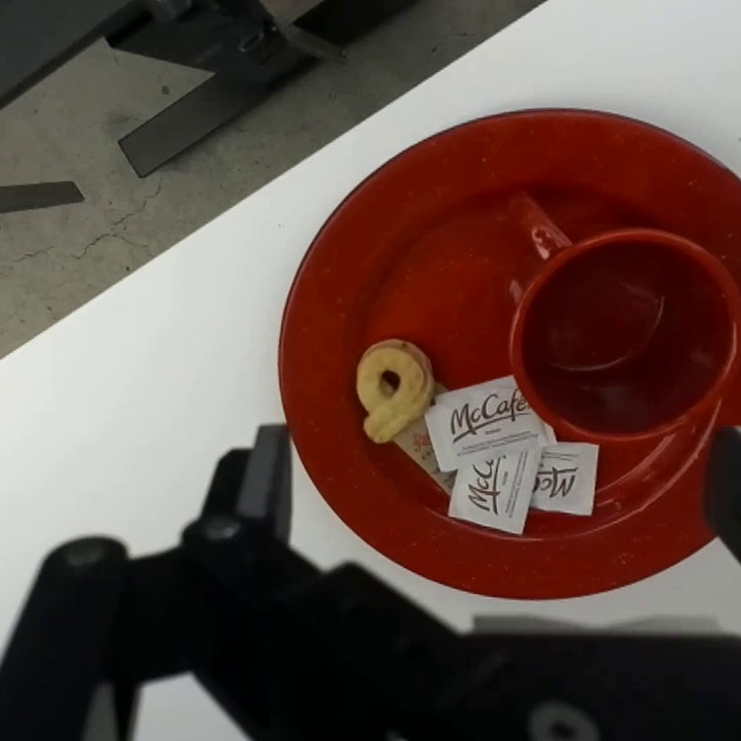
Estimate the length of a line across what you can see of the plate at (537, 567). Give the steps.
Physical span ~ 27.6 cm
Edge pixels: (380, 551), (703, 151)
Span in pixels = sqrt((703 - 380)**2 + (551 - 151)**2) = 514 px
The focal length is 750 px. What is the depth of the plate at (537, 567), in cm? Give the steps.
Distance from the camera = focal length * physical span / span in pixels = 750 * 27.6 / 514 = 40.3 cm
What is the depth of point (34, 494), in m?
0.488
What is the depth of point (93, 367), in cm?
45.3
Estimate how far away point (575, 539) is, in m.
0.437
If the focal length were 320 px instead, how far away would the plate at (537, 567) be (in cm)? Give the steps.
Distance from the camera = focal length * physical span / span in pixels = 320 * 27.6 / 514 = 17.2 cm
